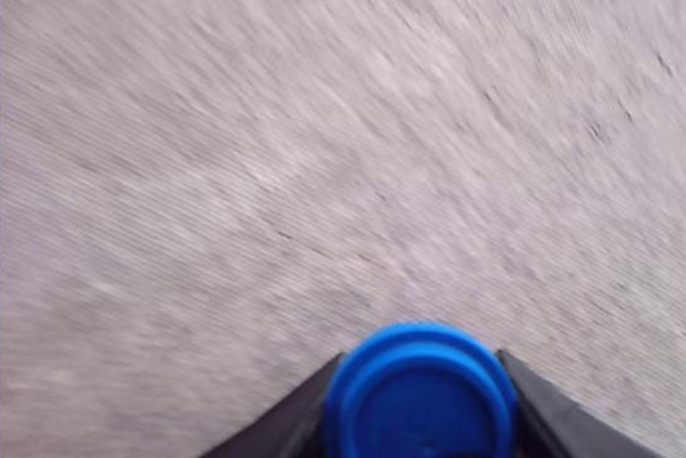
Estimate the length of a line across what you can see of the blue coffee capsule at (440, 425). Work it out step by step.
Actual span ~ 3.3 cm
Opposite edges: (324, 420), (513, 429)
Apparent span = sqrt((513 - 324)**2 + (429 - 420)**2) = 189 px
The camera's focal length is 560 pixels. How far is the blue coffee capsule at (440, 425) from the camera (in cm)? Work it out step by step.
Distance = focal length * actual span / apparent span = 560 * 3.3 / 189 = 9.8 cm
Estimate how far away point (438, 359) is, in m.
0.097
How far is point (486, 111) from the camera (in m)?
0.168
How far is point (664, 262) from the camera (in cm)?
18.2
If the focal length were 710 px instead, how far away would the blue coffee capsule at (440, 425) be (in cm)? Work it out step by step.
Distance = focal length * actual span / apparent span = 710 * 3.3 / 189 = 12.4 cm
